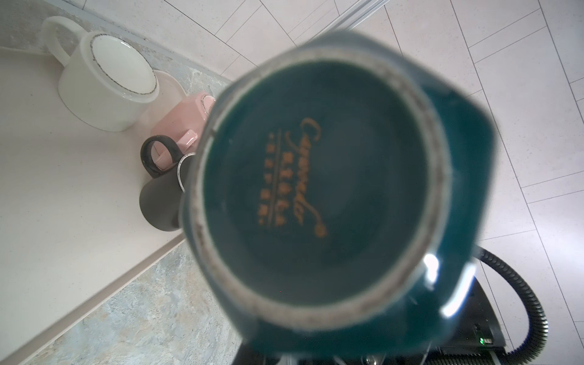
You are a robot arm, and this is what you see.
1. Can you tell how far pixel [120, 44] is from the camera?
From the viewpoint of this photo, pixel [120, 44] is 10 inches away.
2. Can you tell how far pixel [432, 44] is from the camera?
From the viewpoint of this photo, pixel [432, 44] is 20 inches away.
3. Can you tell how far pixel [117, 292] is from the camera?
From the viewpoint of this photo, pixel [117, 292] is 9 inches away.
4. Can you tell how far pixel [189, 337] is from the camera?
From the viewpoint of this photo, pixel [189, 337] is 11 inches away.
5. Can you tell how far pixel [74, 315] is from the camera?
From the viewpoint of this photo, pixel [74, 315] is 8 inches away.
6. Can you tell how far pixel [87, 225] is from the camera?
From the viewpoint of this photo, pixel [87, 225] is 9 inches away.
